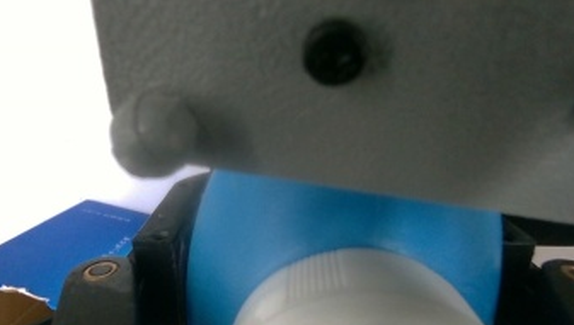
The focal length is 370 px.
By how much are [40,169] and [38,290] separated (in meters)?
0.187

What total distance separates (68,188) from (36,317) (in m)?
0.124

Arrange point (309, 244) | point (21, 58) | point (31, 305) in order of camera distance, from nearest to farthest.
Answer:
point (309, 244) → point (31, 305) → point (21, 58)

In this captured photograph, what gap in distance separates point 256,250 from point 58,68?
0.361 m

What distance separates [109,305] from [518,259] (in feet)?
0.255

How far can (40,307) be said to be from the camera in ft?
1.053

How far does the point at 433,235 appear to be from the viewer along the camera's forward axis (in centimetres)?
6.6

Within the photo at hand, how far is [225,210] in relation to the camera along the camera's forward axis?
0.235 ft

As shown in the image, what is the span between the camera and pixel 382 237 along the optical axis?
0.063 m

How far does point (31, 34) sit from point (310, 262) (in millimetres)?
388

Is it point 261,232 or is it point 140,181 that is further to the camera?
point 140,181

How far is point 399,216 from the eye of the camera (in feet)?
0.211

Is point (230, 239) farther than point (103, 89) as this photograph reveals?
No

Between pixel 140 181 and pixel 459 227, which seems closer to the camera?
pixel 459 227

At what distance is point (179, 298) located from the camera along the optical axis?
7.6 cm

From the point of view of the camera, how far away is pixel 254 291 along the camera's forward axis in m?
0.064

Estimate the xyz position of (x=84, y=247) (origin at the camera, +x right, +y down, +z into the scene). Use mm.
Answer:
(-158, 66, 280)

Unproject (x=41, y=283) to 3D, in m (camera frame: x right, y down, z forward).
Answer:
(-0.157, 0.077, 0.228)

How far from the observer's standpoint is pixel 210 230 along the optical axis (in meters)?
0.073

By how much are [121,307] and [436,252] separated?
55mm

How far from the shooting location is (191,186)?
0.102 metres

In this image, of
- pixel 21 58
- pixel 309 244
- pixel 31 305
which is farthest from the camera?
pixel 21 58

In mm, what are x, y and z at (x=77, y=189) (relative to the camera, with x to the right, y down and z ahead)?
(-214, 28, 368)
